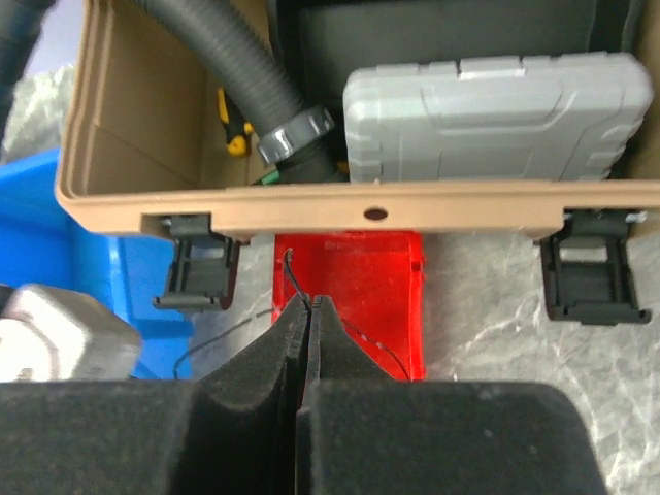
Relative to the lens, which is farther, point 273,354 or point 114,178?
point 114,178

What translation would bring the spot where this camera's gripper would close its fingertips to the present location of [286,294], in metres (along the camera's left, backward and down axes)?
(0.030, -0.222, 0.021)

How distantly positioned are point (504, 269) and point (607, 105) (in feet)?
0.558

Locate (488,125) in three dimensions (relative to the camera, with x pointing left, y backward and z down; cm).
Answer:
(-10.5, -29.7, -8.1)

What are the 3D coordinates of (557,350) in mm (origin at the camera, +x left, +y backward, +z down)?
(-199, -390, 90)

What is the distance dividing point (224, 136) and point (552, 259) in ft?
1.119

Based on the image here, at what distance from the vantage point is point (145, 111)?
1.237ft

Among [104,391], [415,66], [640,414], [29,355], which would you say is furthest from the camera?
[640,414]

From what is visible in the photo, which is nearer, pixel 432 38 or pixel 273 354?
pixel 273 354

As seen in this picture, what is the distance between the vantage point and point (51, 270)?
18.32 inches

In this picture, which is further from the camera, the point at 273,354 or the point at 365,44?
the point at 365,44

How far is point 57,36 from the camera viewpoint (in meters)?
0.507

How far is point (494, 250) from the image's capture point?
414mm

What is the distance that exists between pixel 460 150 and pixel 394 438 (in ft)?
1.018

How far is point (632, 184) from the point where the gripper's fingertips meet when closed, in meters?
0.195

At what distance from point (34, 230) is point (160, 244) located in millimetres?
141

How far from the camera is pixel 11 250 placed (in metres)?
0.426

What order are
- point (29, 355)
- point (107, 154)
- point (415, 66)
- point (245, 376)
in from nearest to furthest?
1. point (245, 376)
2. point (29, 355)
3. point (415, 66)
4. point (107, 154)

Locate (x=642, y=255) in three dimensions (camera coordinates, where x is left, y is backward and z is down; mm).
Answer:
(-274, -390, 7)

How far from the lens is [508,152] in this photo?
317 mm

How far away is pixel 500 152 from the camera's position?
12.49 inches

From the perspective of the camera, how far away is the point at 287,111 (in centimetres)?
32.9

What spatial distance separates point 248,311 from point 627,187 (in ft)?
1.099

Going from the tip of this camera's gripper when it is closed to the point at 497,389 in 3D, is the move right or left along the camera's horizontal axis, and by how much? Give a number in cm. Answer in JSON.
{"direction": "right", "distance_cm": 1.9}

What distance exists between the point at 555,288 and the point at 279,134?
213mm

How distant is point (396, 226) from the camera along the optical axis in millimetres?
261

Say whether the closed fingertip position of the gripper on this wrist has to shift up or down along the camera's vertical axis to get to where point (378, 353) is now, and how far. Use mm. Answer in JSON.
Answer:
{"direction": "down", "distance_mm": 80}
